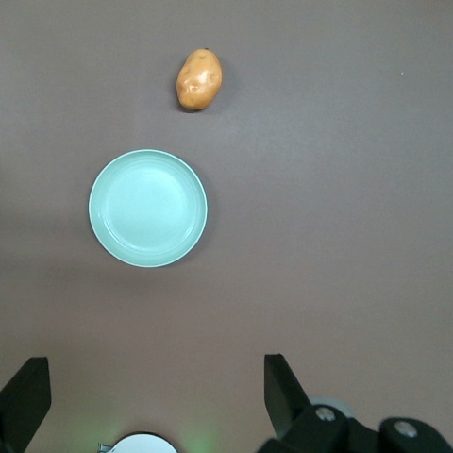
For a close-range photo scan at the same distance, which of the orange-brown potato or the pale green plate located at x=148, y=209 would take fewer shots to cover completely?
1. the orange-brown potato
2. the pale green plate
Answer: 1.
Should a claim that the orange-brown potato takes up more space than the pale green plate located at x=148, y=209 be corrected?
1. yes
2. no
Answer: 1.
